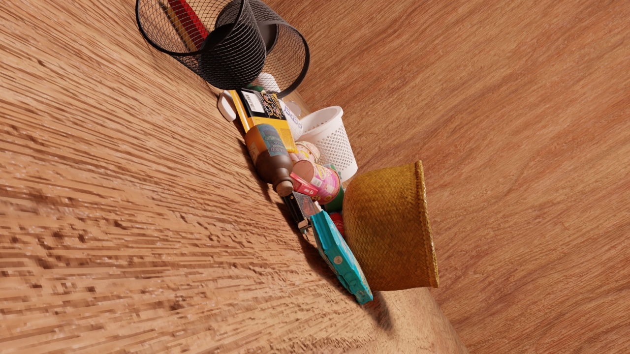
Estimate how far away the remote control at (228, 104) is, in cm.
93.1
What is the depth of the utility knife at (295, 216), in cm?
87.7
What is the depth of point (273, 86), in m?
1.334
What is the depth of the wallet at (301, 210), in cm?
87.6
